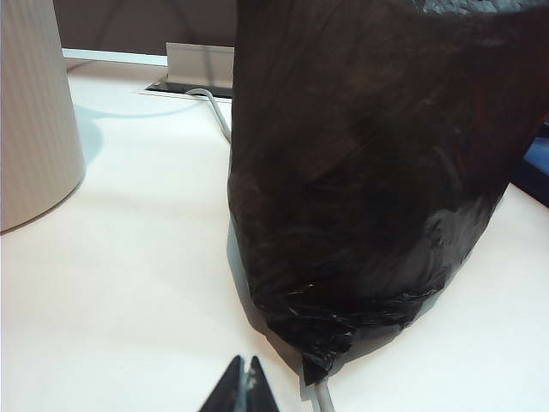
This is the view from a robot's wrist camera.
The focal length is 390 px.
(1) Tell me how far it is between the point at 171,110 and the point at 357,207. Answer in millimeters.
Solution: The distance of the point at 171,110 from the point at 357,207 is about 430 millimeters.
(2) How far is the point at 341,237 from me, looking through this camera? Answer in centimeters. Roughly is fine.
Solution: The point at 341,237 has a depth from the camera of 22 centimeters.
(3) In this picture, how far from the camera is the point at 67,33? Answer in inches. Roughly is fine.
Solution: The point at 67,33 has a depth from the camera of 29 inches.
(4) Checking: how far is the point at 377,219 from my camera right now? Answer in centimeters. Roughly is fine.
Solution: Looking through the camera, the point at 377,219 is about 22 centimeters away.
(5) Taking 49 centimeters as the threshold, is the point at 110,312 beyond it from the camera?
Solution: No
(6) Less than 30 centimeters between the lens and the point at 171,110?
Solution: No
